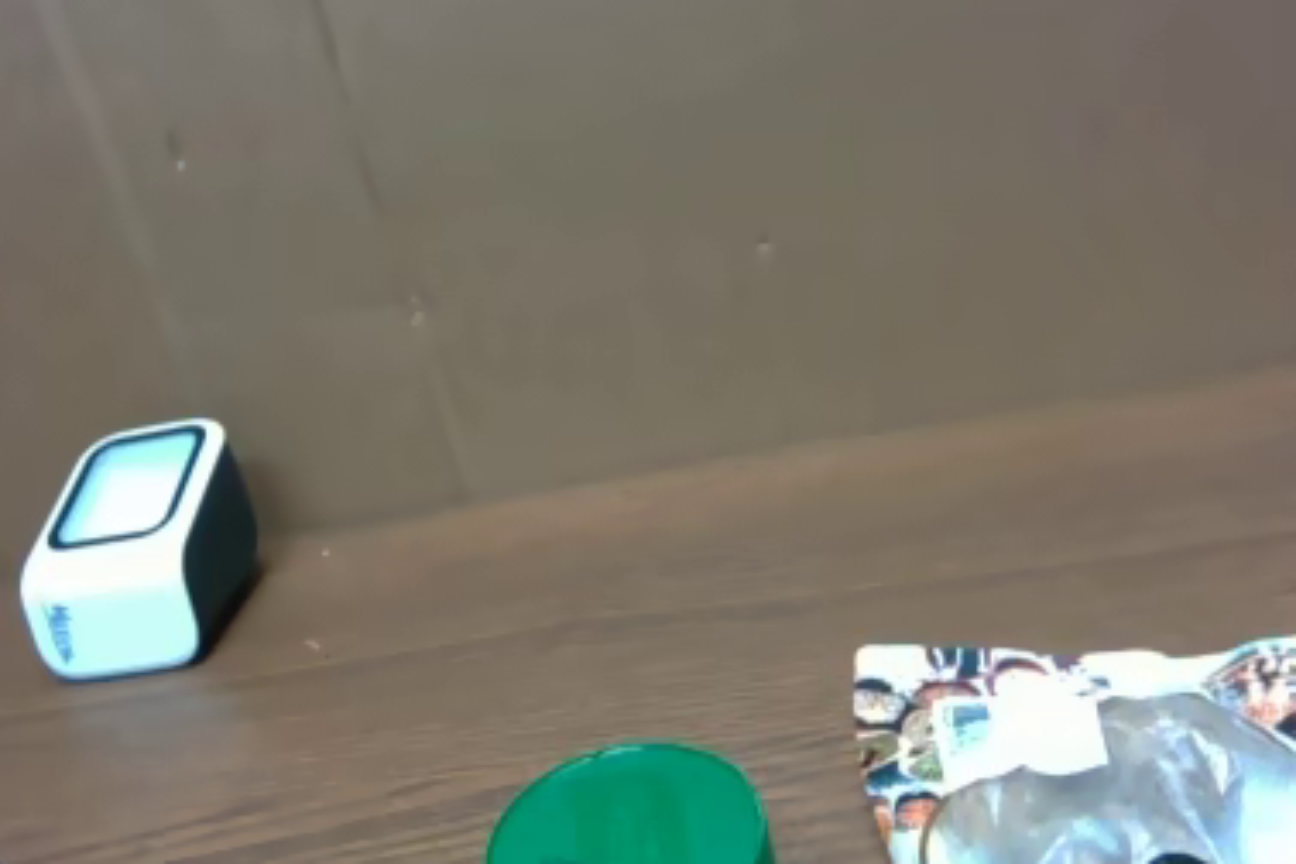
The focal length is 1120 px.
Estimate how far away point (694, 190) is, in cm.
56.5
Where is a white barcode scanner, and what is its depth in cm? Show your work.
Location: (142, 560)
Edge pixels: (26, 569), (256, 531)
Apparent size = sqrt((256 - 26)^2 + (569 - 531)^2) = 233 px
Real size ≈ 11.4 cm
Distance from the camera = focal length * real size / apparent size = 1120 * 11.4 / 233 = 54.8 cm
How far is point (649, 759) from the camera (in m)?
0.271
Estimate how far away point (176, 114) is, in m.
0.573
